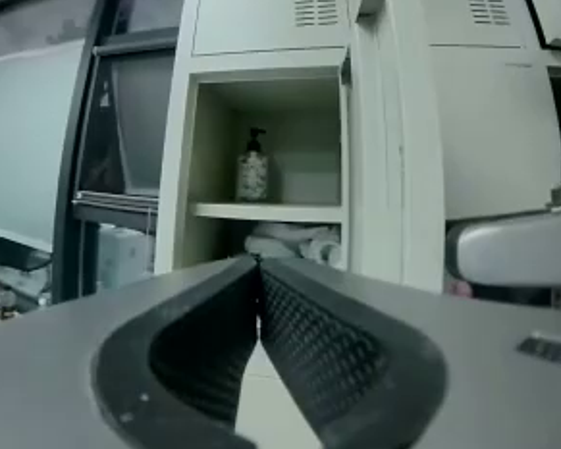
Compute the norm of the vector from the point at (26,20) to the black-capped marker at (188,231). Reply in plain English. There isn't a black-capped marker in this view.
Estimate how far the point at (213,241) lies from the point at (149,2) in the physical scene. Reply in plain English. Estimated: 151 cm.
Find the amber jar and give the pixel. This photo doesn't show any amber jar.
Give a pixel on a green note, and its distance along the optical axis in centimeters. I can't spot any green note.
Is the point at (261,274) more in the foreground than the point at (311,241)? Yes.
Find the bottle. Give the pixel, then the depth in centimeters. (253,166), 64 cm
